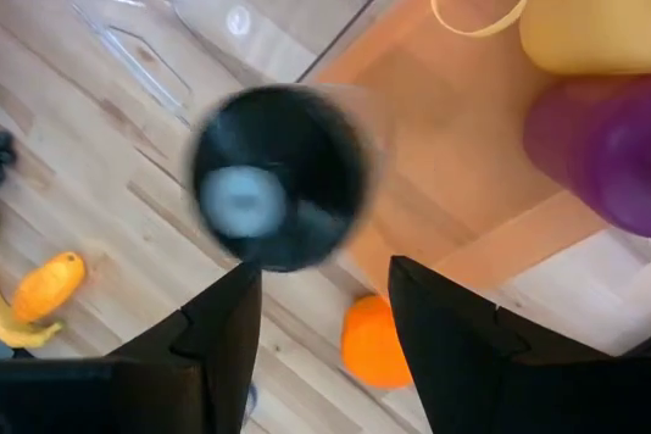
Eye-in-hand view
Asked which side of the yellow bottle at pixel x=602, y=31 the cap at pixel x=278, y=178 is on, which answer would be the truth, left or right? -> left
To switch this shot from landscape to portrait, suppose you rotate it a quarter turn to the left, counterclockwise. Would the yellow bottle at pixel x=602, y=31 then sit above or below the cap at pixel x=278, y=178? -> above
